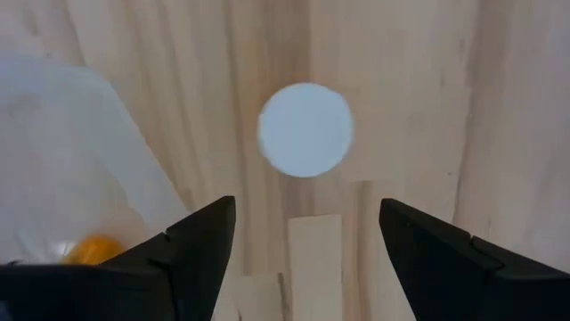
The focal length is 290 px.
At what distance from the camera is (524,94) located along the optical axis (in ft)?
0.683

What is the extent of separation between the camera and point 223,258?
9.1cm

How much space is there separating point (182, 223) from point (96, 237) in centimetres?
18.4

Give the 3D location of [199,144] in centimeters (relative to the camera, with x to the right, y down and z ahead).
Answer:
(-6.1, -1.3, 20.1)

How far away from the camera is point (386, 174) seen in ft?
0.720

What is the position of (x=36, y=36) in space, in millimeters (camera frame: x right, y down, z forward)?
(-150, -76, 172)

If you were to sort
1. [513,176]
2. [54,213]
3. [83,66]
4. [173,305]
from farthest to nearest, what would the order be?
[513,176], [54,213], [83,66], [173,305]

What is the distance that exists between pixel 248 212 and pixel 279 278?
68mm

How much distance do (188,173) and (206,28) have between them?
0.319ft

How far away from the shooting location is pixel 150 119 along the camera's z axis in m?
0.192

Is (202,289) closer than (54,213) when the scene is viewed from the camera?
Yes

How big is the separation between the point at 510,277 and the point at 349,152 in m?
0.160

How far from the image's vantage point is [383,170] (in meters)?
0.218

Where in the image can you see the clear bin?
(61,169)

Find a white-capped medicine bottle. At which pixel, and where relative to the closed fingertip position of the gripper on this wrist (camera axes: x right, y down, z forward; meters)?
(305,129), offset (-0.001, -0.036, 0.033)

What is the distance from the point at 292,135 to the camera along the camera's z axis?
142mm

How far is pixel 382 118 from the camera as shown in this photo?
20.4cm

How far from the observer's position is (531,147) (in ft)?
0.738

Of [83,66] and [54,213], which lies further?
[54,213]
